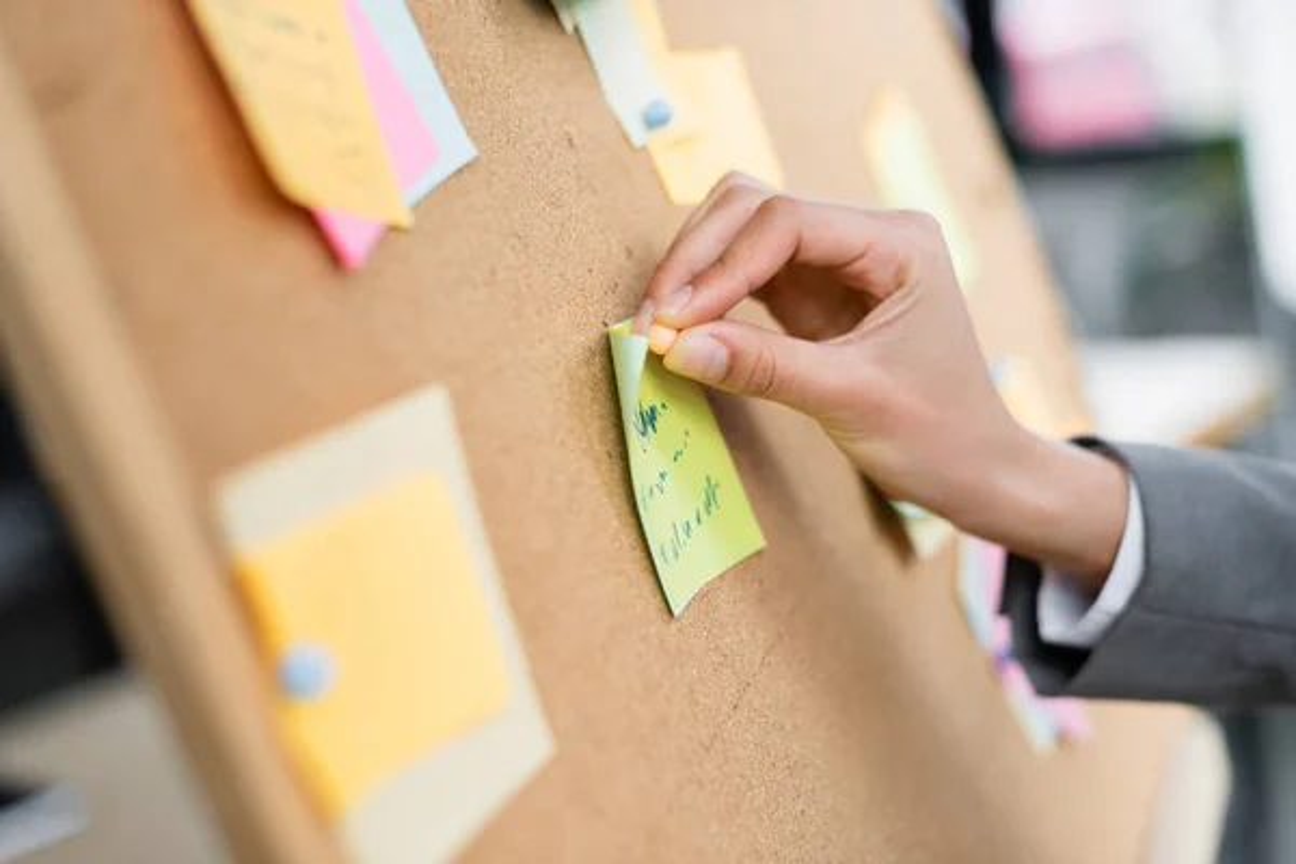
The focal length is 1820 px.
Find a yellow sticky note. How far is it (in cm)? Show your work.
Pixel: (379, 633)
Edge pixels: (379, 491), (379, 785)
Size in pixels = 785 - 491 = 294 px
True size ~ 6.8 cm
Distance = focal length * true size / size in pixels = 1820 * 6.8 / 294 = 42.1 cm
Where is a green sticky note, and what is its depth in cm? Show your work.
Pixel: (679, 474)
Edge pixels: (629, 322), (713, 577)
Size in pixels = sqrt((713 - 629)**2 + (577 - 322)**2) = 268 px
True size ~ 7.9 cm
Distance = focal length * true size / size in pixels = 1820 * 7.9 / 268 = 53.6 cm
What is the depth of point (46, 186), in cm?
39.0
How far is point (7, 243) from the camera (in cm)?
38.2
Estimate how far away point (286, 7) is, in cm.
45.1
